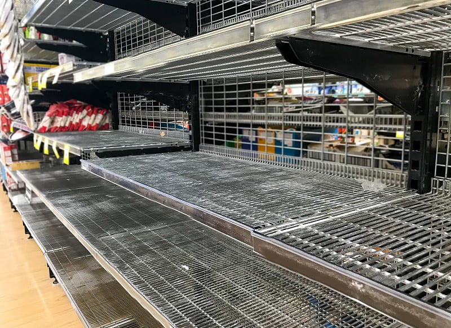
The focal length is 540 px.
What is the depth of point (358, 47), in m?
1.735
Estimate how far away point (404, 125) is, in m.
1.956
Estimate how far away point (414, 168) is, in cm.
187.8
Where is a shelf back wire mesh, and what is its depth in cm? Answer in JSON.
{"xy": [306, 124], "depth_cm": 226.3}
